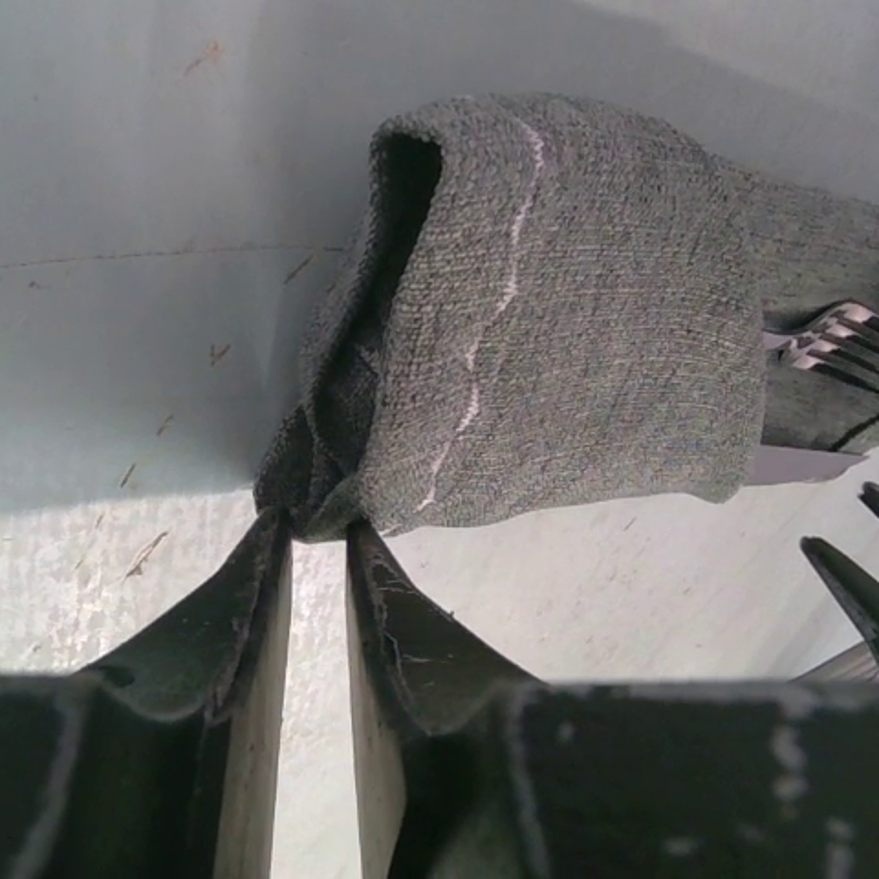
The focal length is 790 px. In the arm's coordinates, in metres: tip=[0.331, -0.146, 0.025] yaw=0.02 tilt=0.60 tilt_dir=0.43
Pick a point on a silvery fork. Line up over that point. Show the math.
Silvery fork: pixel (848, 347)
Spot straight below the gripper: (278, 490)
Error right in the image ≈ 0.164 m
Error up in the image ≈ -0.005 m, ignoring height (the point only appears above the landing spot because of the viewpoint)
Image right, in the arm's axes = (cos(yaw), sin(yaw)) = (cos(0.02), sin(0.02)) = (1.000, 0.020)
Image up, in the arm's axes = (-sin(yaw), cos(yaw)) = (-0.020, 1.000)
Move = error right · image right + error up · image up = 0.164 · (1.000, 0.020) + (-0.005) · (-0.020, 1.000) = (0.164, -0.002) m
Target = tip + move = (0.331, -0.146) + (0.164, -0.002) = (0.495, -0.148) m
Distance to move = √(0.164² + (-0.002)²) = 0.164 m
Lined up already (within 0.02 m)? 0.164 ≥ 0.02, so no
